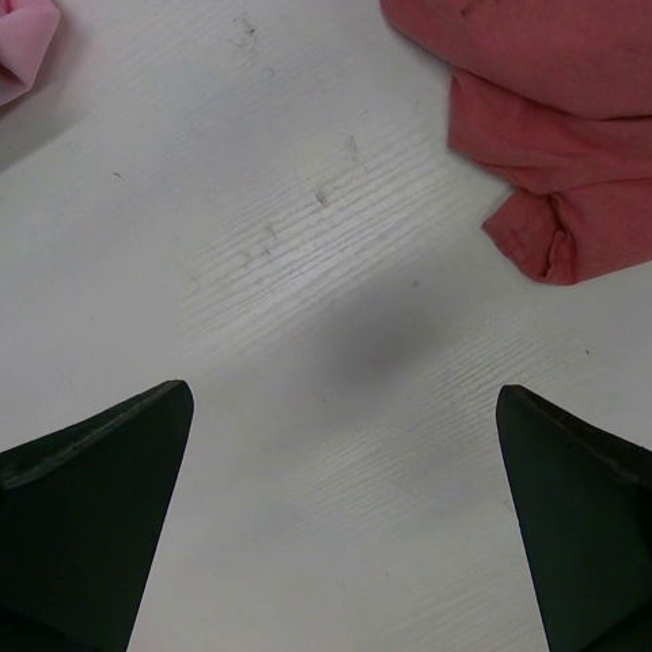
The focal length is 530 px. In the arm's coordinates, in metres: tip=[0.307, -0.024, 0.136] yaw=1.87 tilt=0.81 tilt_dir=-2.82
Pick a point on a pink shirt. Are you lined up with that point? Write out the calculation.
Pink shirt: at (16, 37)
Where the gripper would land, going straight down: (357, 351)
Error right in the image ≈ -0.145 m
Error up in the image ≈ 0.137 m
Image right, in the arm's axes = (cos(yaw), sin(yaw)) = (cos(1.87), sin(1.87)) = (-0.295, 0.956)
Image up, in the arm's axes = (-sin(yaw), cos(yaw)) = (-0.956, -0.295)
Move = error right × image right + error up × image up = -0.145 × (-0.295, 0.956) + 0.137 × (-0.956, -0.295) = (-0.088, -0.179) m
Target = tip + move = (0.307, -0.024) + (-0.088, -0.179) = (0.219, -0.203) m
Distance to move = √((-0.088)² + (-0.179)²) = 0.199 m
Lined up (within 0.02 m)? 0.199 ≥ 0.02, so no
